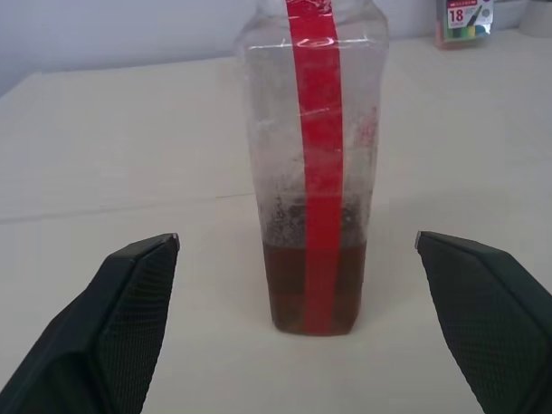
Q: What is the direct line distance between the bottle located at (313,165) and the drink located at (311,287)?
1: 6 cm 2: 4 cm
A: 1: 6 cm
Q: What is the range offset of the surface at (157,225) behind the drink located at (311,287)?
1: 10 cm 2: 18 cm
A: 1: 10 cm
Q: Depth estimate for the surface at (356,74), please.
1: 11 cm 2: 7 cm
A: 1: 11 cm
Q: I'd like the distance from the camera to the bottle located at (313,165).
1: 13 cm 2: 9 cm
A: 1: 13 cm
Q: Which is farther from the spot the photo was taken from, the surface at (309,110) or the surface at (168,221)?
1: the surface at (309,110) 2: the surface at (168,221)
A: 2: the surface at (168,221)
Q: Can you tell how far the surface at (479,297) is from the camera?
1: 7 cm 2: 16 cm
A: 1: 7 cm
